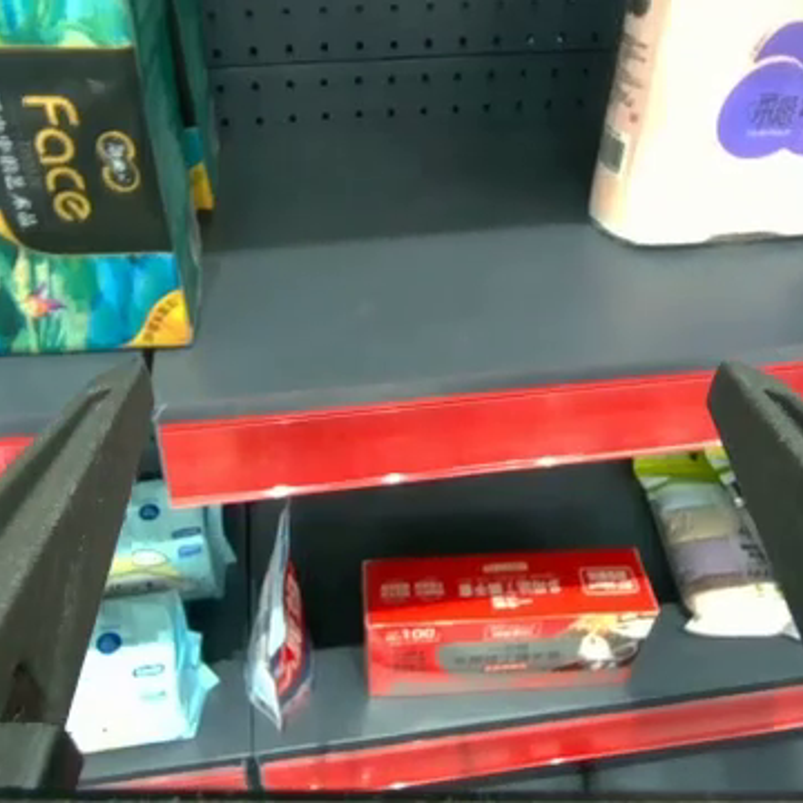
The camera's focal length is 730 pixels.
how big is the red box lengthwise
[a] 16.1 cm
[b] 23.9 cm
b
